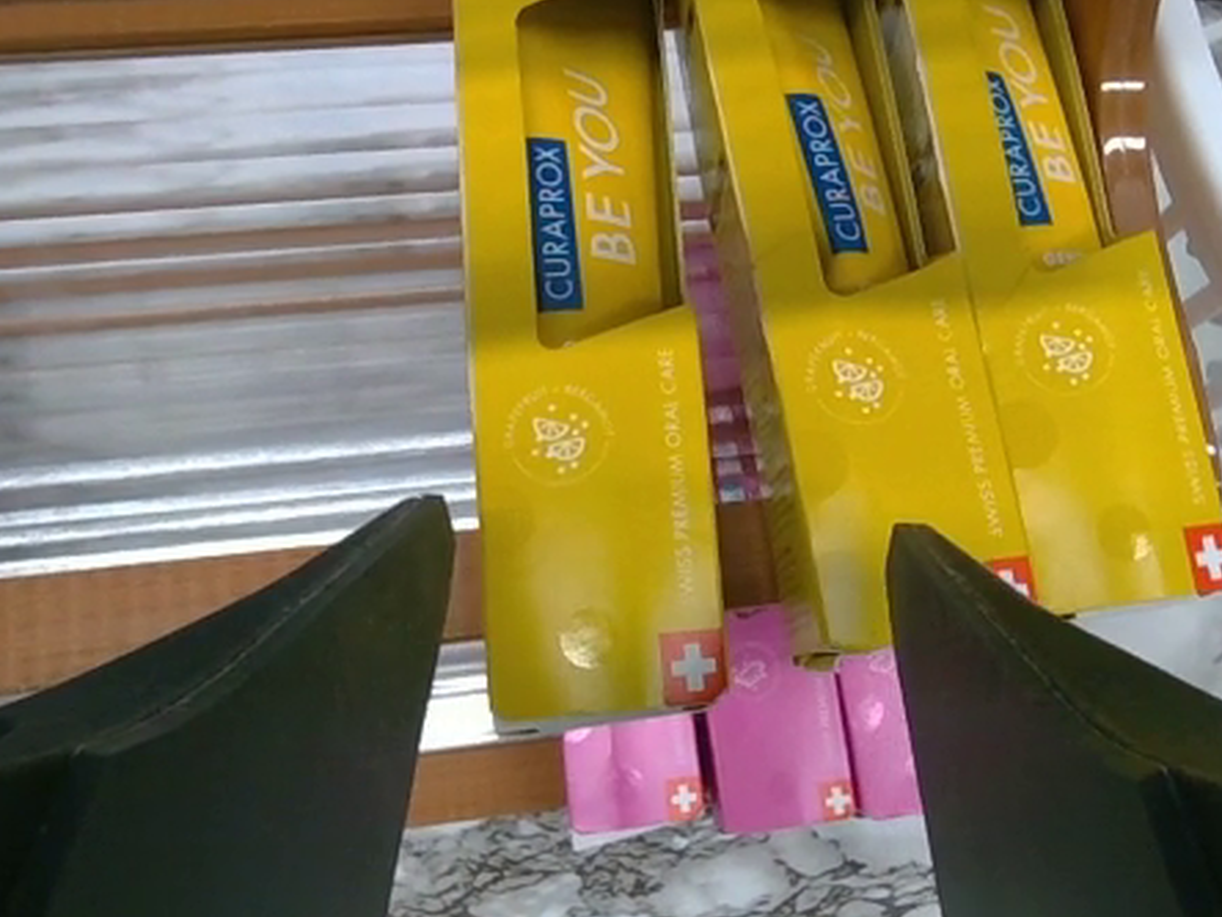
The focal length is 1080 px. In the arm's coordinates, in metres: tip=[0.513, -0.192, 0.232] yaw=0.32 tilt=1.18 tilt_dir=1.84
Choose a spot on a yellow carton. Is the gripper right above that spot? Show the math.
Yellow carton: pixel (595, 486)
Spot straight below the gripper: (650, 566)
Error right in the picture ≈ -0.008 m
Error up in the picture ≈ 0.012 m
Picture right, in the arm's axes = (cos(yaw), sin(yaw)) = (cos(0.32), sin(0.32)) = (0.949, 0.315)
Picture up, in the arm's axes = (-sin(yaw), cos(yaw)) = (-0.315, 0.949)
Move = error right × picture right + error up × picture up = -0.008 × (0.949, 0.315) + 0.012 × (-0.315, 0.949) = (-0.011, 0.009) m
New position = tip + move = (0.513, -0.192) + (-0.011, 0.009) = (0.502, -0.183) m
Distance to move = √((-0.011)² + 0.009²) = 0.014 m
Lined up (within 0.02 m)? 0.014 < 0.02, so yes
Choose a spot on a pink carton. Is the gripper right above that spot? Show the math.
Pink carton: pixel (780, 747)
Spot straight below the gripper: (650, 566)
Error right in the picture ≈ 0.046 m
Error up in the picture ≈ -0.026 m
Picture right, in the arm's axes = (cos(yaw), sin(yaw)) = (cos(0.32), sin(0.32)) = (0.949, 0.315)
Picture up, in the arm's axes = (-sin(yaw), cos(yaw)) = (-0.315, 0.949)
Move = error right × picture right + error up × picture up = 0.046 × (0.949, 0.315) + (-0.026) × (-0.315, 0.949) = (0.052, -0.010) m
New position = tip + move = (0.513, -0.192) + (0.052, -0.010) = (0.565, -0.202) m
Distance to move = √(0.052² + (-0.010)²) = 0.053 m
Lined up (within 0.02 m)? 0.053 ≥ 0.02, so no
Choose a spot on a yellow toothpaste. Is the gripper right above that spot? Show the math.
Yellow toothpaste: pixel (590, 42)
Spot straight below the gripper: (650, 566)
Error right in the picture ≈ -0.011 m
Error up in the picture ≈ 0.090 m
Picture right, in the arm's axes = (cos(yaw), sin(yaw)) = (cos(0.32), sin(0.32)) = (0.949, 0.315)
Picture up, in the arm's axes = (-sin(yaw), cos(yaw)) = (-0.315, 0.949)
Move = error right × picture right + error up × picture up = -0.011 × (0.949, 0.315) + 0.090 × (-0.315, 0.949) = (-0.039, 0.082) m
New position = tip + move = (0.513, -0.192) + (-0.039, 0.082) = (0.474, -0.110) m
Distance to move = √((-0.039)² + 0.082²) = 0.091 m
Lined up (within 0.02 m)? 0.091 ≥ 0.02, so no
